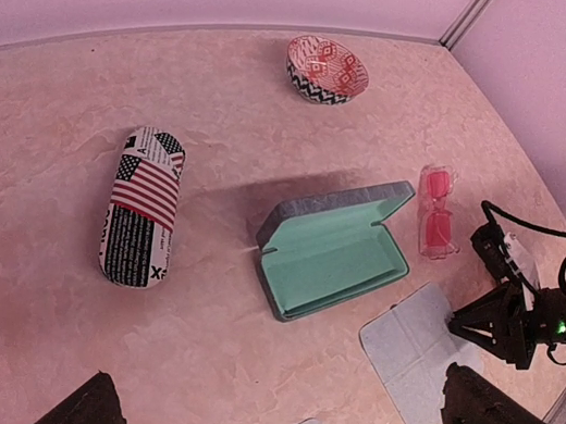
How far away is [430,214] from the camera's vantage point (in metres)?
0.468

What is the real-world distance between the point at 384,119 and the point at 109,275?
44.1 cm

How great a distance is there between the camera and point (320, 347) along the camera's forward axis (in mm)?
346

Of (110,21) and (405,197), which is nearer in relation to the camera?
(405,197)

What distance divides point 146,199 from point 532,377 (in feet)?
1.721

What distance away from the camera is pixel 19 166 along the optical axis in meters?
0.321

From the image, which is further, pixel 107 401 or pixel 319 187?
pixel 319 187

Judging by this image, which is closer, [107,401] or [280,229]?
[107,401]

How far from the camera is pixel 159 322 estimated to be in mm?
307

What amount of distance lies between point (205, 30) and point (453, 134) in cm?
43.8

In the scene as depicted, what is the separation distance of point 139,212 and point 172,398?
156 mm

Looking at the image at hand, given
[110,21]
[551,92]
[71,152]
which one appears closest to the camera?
[71,152]

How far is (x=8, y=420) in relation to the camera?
0.217 meters

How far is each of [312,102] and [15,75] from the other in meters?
0.393

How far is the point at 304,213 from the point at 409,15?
2.126ft

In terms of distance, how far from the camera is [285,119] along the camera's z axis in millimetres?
479

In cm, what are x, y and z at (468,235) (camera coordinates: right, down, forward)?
(26.0, 3.3, 49.7)

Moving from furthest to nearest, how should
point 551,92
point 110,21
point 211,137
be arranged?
point 551,92, point 110,21, point 211,137

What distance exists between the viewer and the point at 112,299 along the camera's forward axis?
300 millimetres

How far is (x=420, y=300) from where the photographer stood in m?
0.412

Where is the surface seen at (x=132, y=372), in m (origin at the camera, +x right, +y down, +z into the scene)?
(-0.122, 0.131, 0.277)

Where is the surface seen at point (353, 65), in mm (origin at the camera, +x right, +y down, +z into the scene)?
(100, -208, 515)

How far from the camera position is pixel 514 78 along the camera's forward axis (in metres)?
0.735
